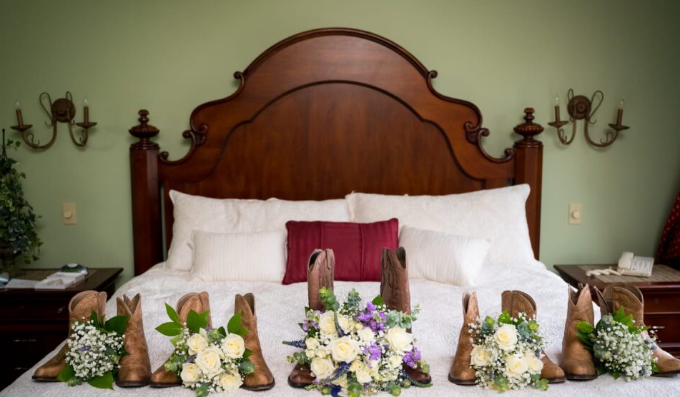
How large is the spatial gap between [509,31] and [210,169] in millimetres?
1734

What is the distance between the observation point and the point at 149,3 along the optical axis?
2.83 m

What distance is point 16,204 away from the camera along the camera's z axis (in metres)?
2.71

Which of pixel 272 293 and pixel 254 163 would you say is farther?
pixel 254 163

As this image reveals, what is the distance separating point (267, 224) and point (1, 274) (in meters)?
1.28

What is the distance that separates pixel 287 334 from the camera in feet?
5.78

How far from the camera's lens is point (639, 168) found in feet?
9.72

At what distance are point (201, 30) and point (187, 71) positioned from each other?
223mm

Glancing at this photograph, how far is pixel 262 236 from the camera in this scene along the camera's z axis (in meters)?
2.48

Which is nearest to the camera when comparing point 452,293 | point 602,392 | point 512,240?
point 602,392

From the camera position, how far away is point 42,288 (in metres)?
2.48

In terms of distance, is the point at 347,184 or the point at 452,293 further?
the point at 347,184

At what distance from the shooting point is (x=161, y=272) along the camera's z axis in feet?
8.33

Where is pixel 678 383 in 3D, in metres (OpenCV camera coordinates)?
(0.88, 0.48, 1.41)

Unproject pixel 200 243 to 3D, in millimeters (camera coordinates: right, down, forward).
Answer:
(-635, 207, 2477)

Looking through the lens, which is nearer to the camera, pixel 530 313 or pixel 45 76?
pixel 530 313

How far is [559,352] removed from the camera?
1601mm

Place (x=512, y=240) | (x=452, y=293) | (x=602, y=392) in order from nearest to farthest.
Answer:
(x=602, y=392) < (x=452, y=293) < (x=512, y=240)

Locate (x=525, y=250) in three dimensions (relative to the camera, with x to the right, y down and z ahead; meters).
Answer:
(0.89, 0.25, 2.60)

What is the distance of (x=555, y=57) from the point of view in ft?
9.52

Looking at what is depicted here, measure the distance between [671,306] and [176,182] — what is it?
2.50 m

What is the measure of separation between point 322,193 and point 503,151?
1.00 metres

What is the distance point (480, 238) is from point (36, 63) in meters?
2.40
